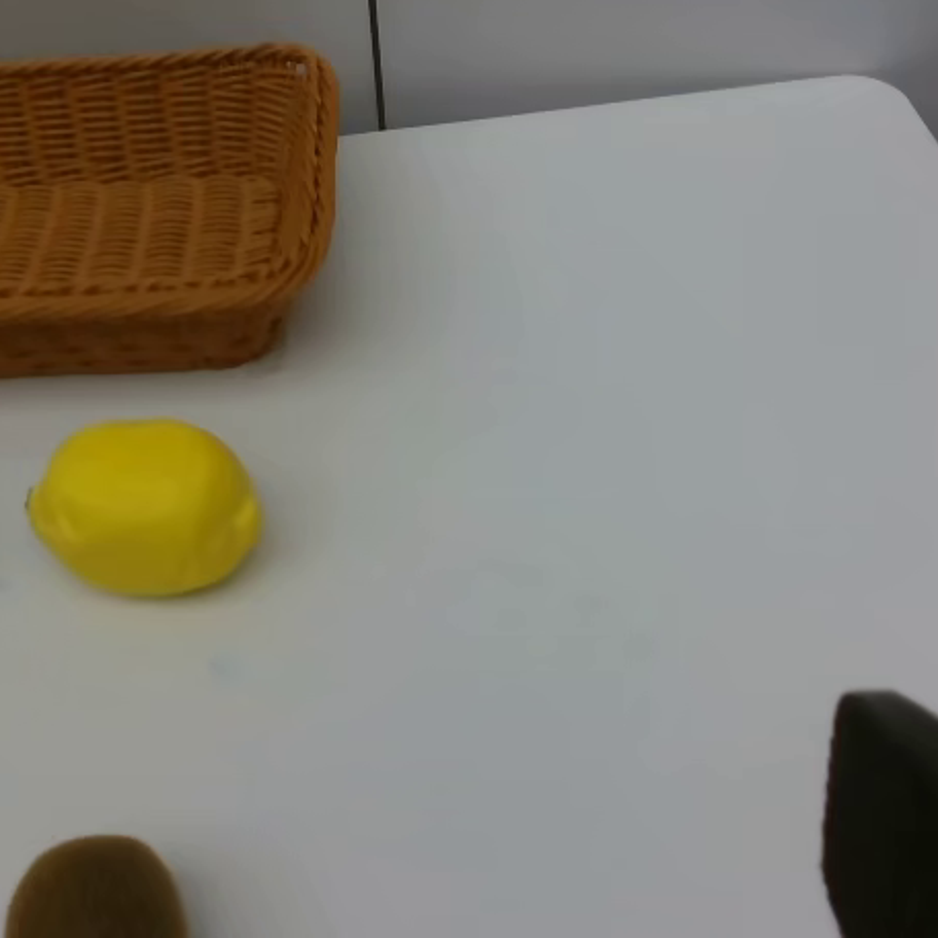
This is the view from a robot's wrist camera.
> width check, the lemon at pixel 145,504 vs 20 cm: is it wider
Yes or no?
No
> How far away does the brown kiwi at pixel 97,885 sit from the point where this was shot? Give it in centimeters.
Roughly 34.7 cm
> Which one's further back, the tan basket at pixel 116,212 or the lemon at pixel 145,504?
The tan basket
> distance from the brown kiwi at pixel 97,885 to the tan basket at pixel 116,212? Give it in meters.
Roughly 0.378 m
